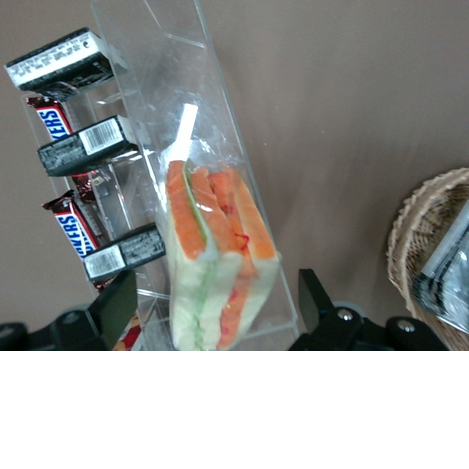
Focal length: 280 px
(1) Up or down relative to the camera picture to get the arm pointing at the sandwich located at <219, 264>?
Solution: up
